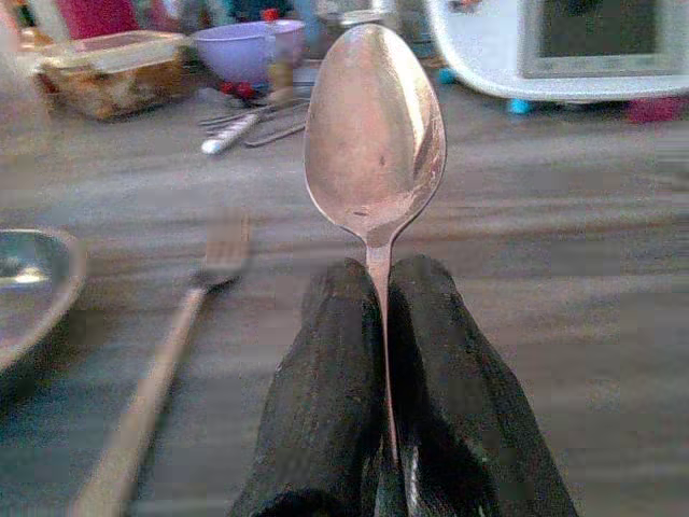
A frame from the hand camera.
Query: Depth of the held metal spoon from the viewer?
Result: 126 mm.
